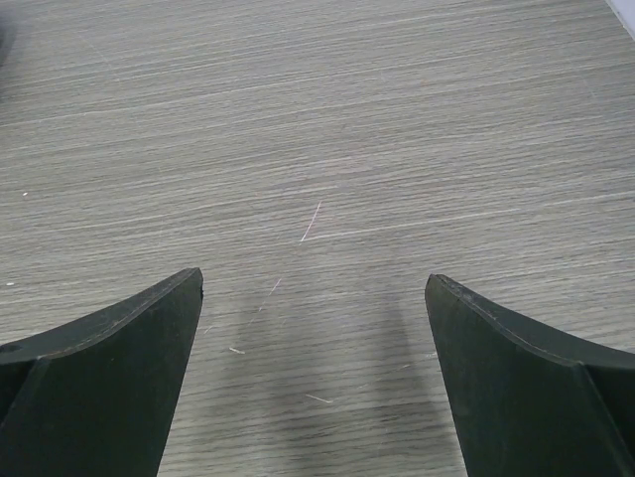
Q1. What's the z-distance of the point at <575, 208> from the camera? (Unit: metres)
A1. Roughly 0.215 metres.

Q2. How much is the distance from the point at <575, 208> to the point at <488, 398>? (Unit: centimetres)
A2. approx 16.6 centimetres

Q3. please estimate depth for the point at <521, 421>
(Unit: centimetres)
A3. About 8.1 centimetres.

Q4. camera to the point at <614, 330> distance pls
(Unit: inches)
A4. It's 7.2 inches away.

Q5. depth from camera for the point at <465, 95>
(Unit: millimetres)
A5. Estimated at 259 millimetres.

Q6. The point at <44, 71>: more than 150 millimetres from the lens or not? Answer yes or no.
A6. yes

